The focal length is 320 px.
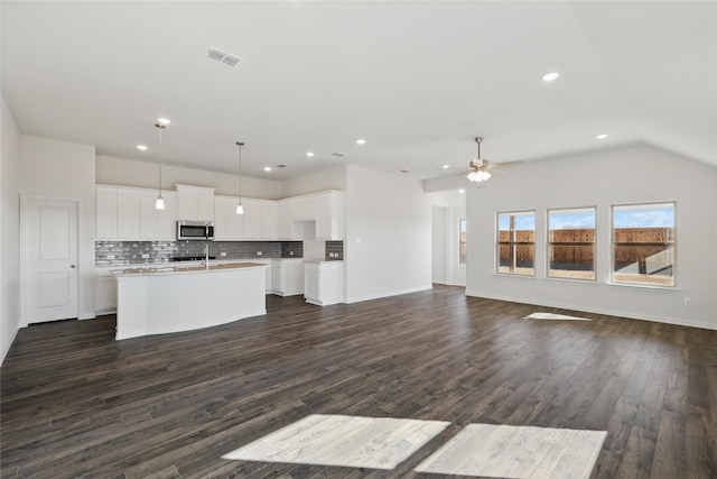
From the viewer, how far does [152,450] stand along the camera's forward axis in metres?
2.20

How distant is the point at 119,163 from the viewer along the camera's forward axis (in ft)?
22.1

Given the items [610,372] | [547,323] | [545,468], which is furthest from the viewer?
[547,323]

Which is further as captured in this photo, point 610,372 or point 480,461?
point 610,372

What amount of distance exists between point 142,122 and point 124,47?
213cm

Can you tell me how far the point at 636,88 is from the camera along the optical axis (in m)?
3.22

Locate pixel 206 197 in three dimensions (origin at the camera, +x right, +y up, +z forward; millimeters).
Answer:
(-3535, 965, 7461)

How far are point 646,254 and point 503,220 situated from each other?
2.68 m

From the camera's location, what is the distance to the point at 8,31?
2639 millimetres

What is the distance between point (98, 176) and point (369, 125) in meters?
5.73

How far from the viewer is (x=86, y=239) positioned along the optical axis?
5.80 m

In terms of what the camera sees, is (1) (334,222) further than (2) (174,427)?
Yes

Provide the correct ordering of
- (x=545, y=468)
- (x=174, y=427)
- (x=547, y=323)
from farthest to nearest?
(x=547, y=323)
(x=174, y=427)
(x=545, y=468)

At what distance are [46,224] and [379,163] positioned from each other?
623cm

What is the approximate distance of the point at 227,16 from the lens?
2.43 metres

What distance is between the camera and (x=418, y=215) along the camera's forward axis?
8953mm

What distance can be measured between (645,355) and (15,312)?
8776mm

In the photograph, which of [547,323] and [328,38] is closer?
[328,38]

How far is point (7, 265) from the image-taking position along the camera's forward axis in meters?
4.05

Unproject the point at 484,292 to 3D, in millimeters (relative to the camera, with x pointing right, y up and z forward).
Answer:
(3104, -1297, 7891)

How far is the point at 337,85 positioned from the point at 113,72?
2.29m

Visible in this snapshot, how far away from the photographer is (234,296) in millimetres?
5668

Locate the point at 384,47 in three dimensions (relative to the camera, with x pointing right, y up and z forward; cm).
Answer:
(23, 170, 284)
